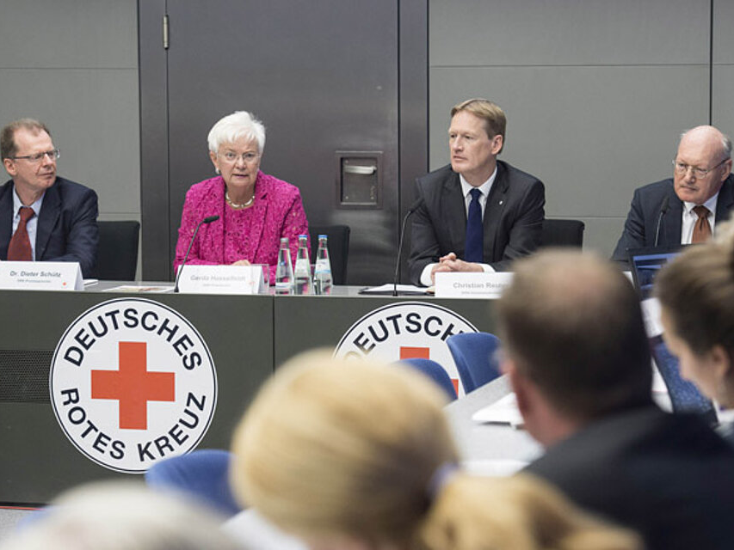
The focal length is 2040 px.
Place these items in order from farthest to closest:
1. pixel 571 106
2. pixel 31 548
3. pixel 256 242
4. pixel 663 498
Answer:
pixel 571 106, pixel 256 242, pixel 663 498, pixel 31 548

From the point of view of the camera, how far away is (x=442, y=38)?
1152 cm

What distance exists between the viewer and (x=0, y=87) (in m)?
11.9

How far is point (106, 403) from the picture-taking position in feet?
24.2

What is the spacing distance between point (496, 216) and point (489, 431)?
4.60 meters

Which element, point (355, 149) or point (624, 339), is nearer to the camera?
point (624, 339)

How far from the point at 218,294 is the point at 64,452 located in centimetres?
83

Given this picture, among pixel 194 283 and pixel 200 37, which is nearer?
pixel 194 283

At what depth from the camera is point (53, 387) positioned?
747 centimetres

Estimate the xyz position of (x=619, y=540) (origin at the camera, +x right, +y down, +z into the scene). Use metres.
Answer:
(0.18, 0.19, 1.46)

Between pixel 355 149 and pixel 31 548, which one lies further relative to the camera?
pixel 355 149

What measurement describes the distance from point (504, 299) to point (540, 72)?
30.2 ft

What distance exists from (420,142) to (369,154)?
31 cm

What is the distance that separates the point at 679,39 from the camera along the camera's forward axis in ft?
37.2

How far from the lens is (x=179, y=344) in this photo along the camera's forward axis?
7.36m

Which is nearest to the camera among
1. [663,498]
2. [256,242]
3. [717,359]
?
[663,498]

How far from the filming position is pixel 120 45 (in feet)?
38.5

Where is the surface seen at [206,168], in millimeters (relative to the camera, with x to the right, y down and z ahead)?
(-926, -620, 11787)

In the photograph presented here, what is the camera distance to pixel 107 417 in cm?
739

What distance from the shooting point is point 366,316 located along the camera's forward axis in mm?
7289

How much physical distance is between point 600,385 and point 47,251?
6.92 meters

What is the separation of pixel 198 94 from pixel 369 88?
1002 mm

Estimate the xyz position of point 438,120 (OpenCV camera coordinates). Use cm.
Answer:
(41, -88, 1159)
